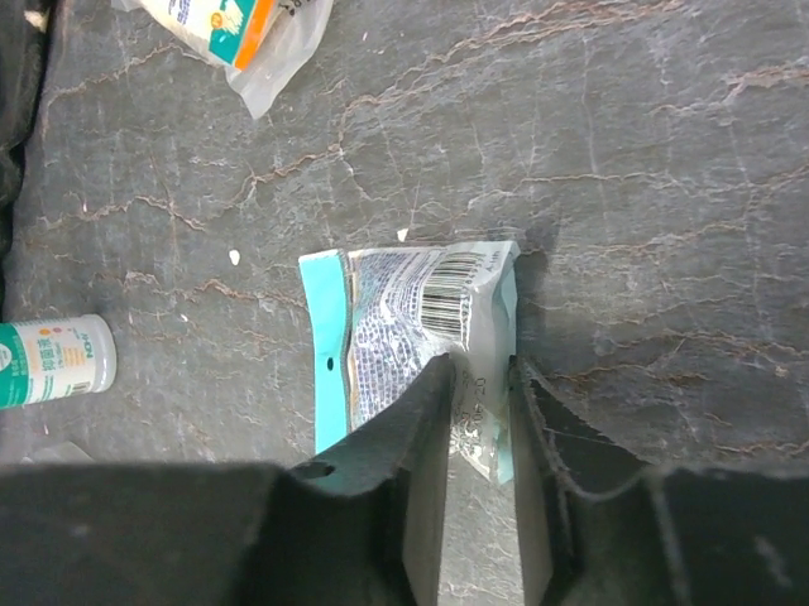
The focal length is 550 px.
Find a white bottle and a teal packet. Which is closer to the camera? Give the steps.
White bottle: pixel (24, 362), depth: about 27.6 cm
Teal packet: pixel (411, 303), depth: about 14.6 cm
Depths: 14.6 < 27.6
Answer: teal packet
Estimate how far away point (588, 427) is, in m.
0.094
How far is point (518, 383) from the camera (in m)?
0.120
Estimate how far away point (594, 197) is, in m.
0.138
